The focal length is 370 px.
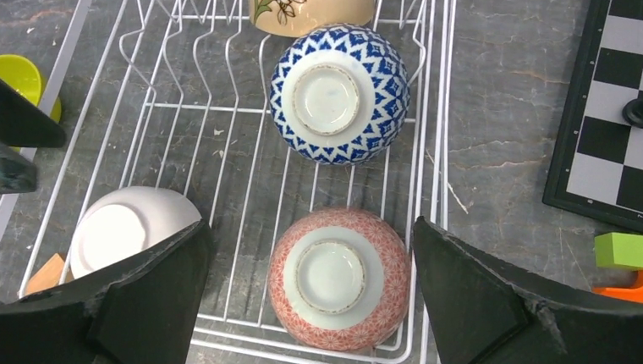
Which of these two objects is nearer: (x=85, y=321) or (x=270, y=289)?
(x=85, y=321)

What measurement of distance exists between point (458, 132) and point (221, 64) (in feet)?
0.855

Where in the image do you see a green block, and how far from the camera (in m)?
[623,250], 0.273 m

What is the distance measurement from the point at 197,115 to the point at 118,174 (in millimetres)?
103

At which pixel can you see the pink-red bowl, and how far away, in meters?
(337,278), 0.238 meters

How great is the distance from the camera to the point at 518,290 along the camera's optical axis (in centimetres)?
7.8

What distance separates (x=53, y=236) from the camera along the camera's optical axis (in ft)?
1.206

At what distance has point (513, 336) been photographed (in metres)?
0.074

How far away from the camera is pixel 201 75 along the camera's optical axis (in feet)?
1.301

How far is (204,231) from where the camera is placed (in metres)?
0.138

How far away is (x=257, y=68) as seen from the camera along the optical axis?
397 mm

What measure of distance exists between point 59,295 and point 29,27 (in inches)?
21.93

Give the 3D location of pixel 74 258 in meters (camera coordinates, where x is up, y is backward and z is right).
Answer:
(-0.059, -0.276, -0.191)

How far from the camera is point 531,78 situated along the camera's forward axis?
351 millimetres

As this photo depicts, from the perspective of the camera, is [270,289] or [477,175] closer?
[270,289]

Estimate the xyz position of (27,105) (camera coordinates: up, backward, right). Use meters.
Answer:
(0.048, -0.226, -0.186)

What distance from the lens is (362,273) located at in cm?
23.5

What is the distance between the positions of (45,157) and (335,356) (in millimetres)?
376

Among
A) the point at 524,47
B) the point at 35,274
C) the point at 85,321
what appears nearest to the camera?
the point at 85,321
